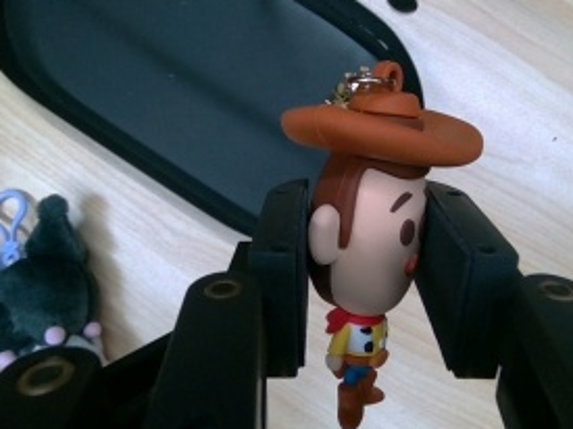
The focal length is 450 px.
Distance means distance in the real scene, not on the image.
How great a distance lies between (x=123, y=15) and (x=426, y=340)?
290 mm

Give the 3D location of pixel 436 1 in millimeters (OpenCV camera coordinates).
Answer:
(98, -139, 282)

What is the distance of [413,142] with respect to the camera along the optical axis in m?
0.081

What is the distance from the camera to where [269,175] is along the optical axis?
0.974ft

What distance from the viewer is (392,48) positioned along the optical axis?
0.917ft

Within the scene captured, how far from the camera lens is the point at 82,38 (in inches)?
11.97

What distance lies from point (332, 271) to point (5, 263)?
0.915 ft

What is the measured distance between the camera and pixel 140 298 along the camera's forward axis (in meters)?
0.311

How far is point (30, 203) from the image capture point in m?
0.315

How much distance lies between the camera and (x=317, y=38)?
288mm

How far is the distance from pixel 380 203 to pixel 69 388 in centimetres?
5.8

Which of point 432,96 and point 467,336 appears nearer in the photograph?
point 467,336

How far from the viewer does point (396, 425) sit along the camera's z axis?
0.976ft

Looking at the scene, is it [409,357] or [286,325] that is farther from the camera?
[409,357]

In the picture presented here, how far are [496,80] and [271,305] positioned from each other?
266 millimetres

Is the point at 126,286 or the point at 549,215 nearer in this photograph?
the point at 549,215

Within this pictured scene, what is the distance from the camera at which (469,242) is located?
0.249 feet

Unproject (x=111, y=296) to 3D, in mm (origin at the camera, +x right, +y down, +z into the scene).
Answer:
(-115, 54, 313)

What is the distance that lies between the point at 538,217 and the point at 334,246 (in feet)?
0.810

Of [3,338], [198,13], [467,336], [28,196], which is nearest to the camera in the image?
[467,336]

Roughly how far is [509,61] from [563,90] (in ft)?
0.132

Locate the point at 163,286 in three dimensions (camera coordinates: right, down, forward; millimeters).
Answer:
(-80, 47, 309)

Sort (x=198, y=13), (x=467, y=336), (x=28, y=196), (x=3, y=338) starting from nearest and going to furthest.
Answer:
(x=467, y=336)
(x=3, y=338)
(x=198, y=13)
(x=28, y=196)
